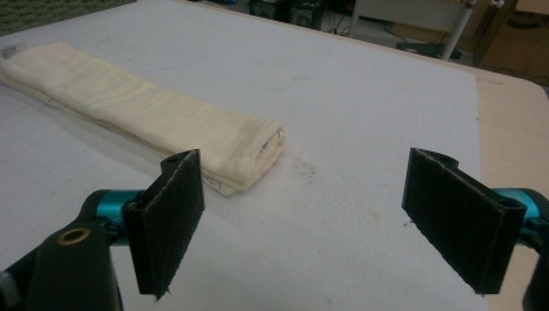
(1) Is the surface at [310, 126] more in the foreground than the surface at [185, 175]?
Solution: no
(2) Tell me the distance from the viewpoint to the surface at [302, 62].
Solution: roughly 14.7 inches
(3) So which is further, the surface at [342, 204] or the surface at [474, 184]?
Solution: the surface at [342, 204]
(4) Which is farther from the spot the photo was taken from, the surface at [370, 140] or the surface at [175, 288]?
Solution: the surface at [370, 140]
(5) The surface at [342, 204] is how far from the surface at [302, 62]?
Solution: roughly 9.1 inches
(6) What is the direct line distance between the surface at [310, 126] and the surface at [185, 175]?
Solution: roughly 7.7 inches
